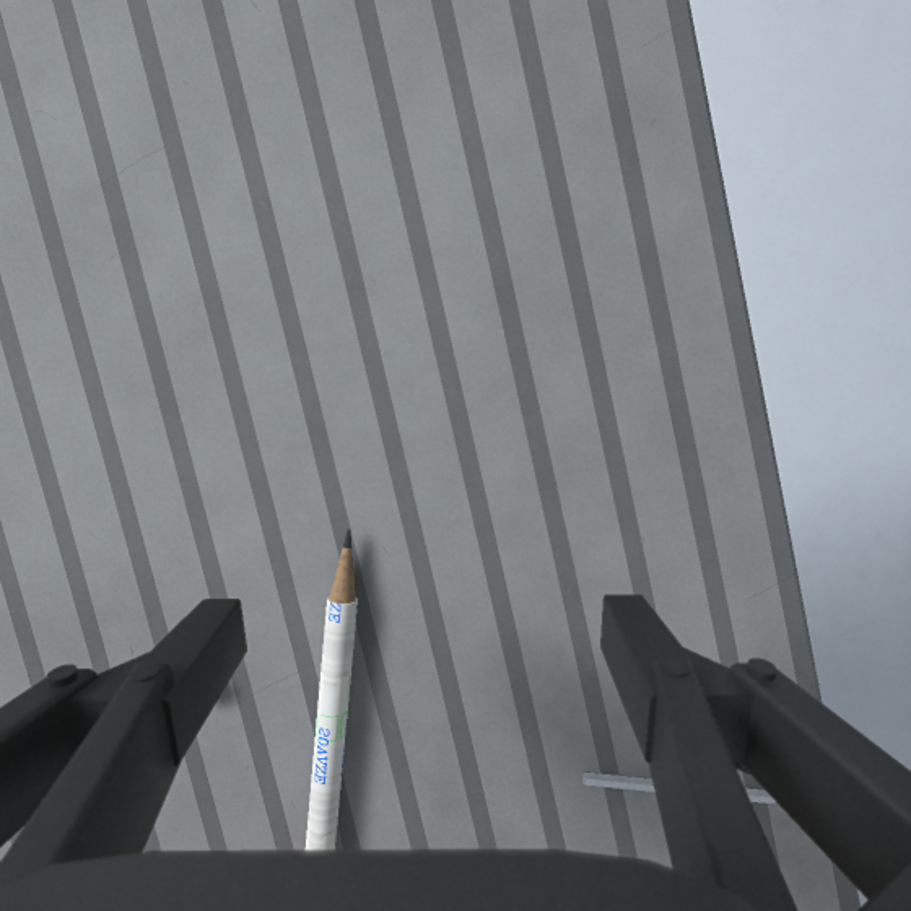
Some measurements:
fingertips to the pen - 0.085 meters
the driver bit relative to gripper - Right: 0.075 meters, down: 0.092 meters and forward: 0.044 meters
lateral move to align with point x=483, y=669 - Right: 0.017 meters
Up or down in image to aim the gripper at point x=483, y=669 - Down
